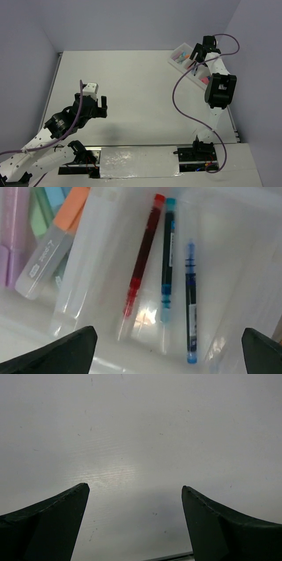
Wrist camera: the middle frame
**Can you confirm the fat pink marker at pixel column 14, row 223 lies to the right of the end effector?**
No

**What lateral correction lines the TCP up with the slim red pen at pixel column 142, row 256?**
0.027 m to the left

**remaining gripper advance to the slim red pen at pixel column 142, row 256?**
0.101 m

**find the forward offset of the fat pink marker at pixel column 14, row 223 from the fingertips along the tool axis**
0.118 m

